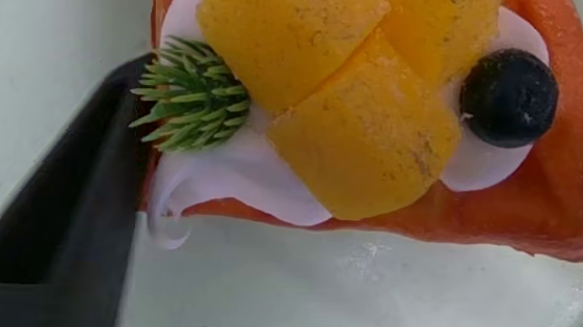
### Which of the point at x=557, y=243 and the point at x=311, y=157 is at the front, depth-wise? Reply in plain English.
Comparing the point at x=557, y=243 with the point at x=311, y=157, the nearer to the camera is the point at x=311, y=157.

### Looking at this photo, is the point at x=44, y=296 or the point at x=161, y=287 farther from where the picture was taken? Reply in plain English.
Of the point at x=44, y=296 and the point at x=161, y=287, the camera is farther from the point at x=161, y=287.

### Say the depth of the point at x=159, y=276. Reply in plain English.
The distance from the camera to the point at x=159, y=276 comes out to 15.3 centimetres.

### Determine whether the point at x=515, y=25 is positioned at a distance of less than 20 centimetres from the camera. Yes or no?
yes

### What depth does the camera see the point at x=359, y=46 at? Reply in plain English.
From the viewpoint of this photo, the point at x=359, y=46 is 8.1 centimetres away.

